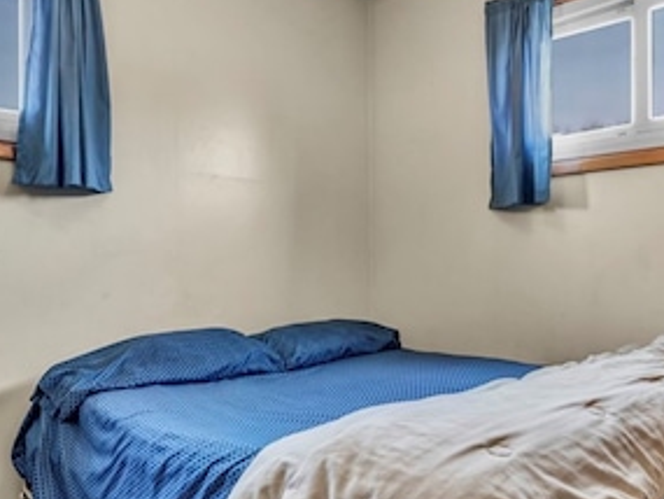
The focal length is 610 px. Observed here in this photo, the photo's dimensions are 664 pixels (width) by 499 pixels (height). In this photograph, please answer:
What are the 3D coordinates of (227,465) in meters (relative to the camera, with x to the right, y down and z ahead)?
(-0.22, 0.49, 1.45)

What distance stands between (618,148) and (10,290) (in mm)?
2465

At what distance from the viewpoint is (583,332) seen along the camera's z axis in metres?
2.52

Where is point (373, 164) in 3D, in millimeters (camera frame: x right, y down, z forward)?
(278, -493, 3630)

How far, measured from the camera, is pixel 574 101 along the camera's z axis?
2695 millimetres

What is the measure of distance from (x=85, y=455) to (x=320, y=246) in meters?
1.69

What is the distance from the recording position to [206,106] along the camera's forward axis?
309 cm

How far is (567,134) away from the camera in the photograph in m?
2.69

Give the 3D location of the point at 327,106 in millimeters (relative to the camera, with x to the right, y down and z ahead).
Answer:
(12, -788, 3504)

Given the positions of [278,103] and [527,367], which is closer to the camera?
[527,367]

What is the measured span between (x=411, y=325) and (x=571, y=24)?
1.72 meters

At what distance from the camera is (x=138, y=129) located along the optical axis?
114 inches

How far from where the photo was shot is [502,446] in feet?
3.59

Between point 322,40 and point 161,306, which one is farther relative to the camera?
point 322,40

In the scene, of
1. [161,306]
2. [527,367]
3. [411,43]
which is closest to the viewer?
[527,367]

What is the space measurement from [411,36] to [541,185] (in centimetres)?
128

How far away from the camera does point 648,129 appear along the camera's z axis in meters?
2.38

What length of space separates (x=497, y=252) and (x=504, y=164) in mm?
437

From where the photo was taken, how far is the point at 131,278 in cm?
283

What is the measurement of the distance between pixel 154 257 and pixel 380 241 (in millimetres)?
1252

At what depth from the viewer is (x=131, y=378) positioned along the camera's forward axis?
230 cm

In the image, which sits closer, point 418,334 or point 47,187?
point 47,187

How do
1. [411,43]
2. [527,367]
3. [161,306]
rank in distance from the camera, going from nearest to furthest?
[527,367] < [161,306] < [411,43]
